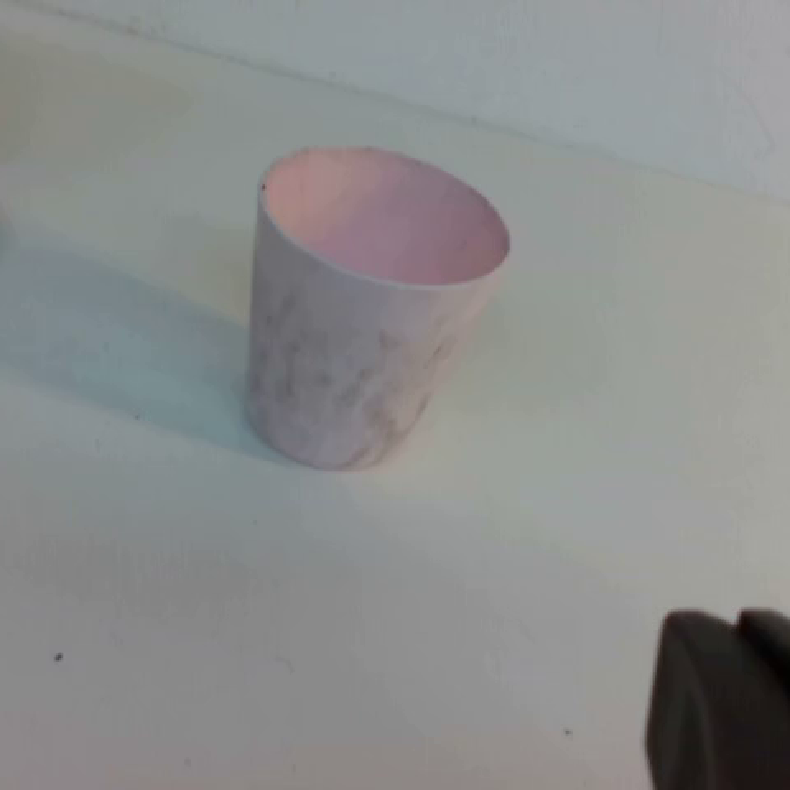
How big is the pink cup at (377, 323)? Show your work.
True size: about 10.3 cm
Edge pixels: (368, 464), (388, 154)
Size in the image = sqrt((388 - 368)^2 + (464 - 154)^2) = 311 px
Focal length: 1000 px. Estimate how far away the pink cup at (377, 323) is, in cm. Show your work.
Distance = focal length * true size / size in the image = 1000 * 10.3 / 311 = 33.1 cm
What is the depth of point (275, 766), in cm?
25.5
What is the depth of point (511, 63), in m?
0.575
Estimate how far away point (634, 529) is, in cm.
35.8
